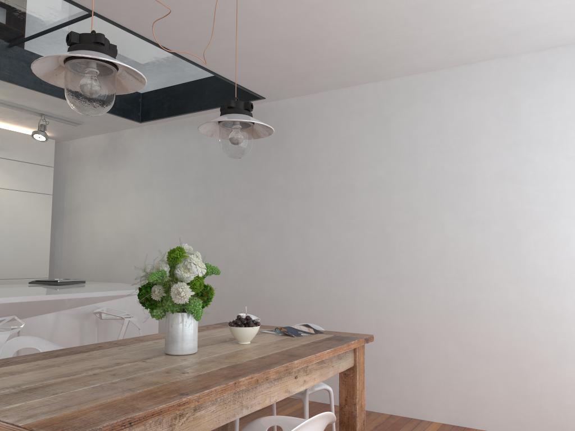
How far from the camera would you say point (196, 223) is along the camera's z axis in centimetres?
473

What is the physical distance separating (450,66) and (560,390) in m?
2.27

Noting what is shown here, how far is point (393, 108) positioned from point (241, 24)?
141 centimetres

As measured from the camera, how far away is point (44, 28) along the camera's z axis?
367 centimetres

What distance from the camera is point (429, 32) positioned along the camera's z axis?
9.98ft

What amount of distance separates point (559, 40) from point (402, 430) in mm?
2705

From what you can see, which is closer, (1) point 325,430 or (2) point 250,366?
(2) point 250,366

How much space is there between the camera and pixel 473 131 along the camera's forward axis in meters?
3.48

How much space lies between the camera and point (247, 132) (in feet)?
7.81

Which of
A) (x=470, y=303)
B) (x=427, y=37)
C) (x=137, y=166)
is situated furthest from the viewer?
(x=137, y=166)

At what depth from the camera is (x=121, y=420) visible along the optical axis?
118 cm

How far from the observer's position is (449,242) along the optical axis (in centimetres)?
350

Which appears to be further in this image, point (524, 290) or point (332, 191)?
point (332, 191)

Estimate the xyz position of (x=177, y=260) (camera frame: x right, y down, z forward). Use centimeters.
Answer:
(-43, 18, 194)

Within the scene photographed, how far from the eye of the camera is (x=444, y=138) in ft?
11.7

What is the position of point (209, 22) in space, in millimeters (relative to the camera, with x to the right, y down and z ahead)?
(-460, -1137, 2927)

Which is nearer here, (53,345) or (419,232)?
(53,345)

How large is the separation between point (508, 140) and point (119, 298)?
10.1 feet

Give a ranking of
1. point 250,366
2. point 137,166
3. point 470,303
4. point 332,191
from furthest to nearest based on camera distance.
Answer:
point 137,166 > point 332,191 > point 470,303 > point 250,366

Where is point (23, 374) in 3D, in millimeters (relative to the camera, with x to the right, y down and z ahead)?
(-867, 523, 1635)

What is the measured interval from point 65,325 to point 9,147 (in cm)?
253

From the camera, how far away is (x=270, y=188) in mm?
4323

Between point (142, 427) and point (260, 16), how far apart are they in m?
2.31
